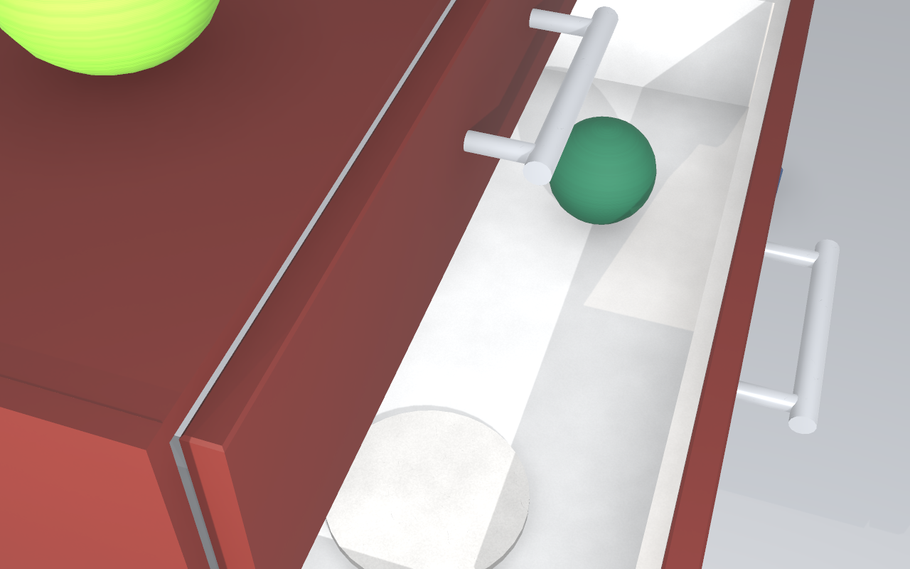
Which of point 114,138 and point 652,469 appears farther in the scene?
point 652,469

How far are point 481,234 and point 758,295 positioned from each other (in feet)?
0.727

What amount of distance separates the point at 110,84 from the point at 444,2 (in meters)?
0.117

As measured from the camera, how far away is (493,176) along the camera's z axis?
24.12 inches

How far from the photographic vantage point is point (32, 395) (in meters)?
0.250

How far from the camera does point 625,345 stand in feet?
1.719

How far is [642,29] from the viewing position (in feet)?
2.115

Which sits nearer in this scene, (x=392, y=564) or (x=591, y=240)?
(x=392, y=564)

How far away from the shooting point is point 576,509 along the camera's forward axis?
460 mm

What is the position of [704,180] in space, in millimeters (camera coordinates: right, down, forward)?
(141, -59, 610)

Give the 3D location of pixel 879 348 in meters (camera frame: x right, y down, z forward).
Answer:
(0.262, 0.039, 0.669)

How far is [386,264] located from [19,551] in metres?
0.135

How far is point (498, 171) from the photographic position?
24.23 inches

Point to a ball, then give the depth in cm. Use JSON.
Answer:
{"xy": [604, 171], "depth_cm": 54.3}

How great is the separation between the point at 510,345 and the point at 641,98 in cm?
21.8

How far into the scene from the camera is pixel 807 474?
0.605 metres

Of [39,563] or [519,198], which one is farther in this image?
[519,198]

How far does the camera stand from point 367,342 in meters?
0.342
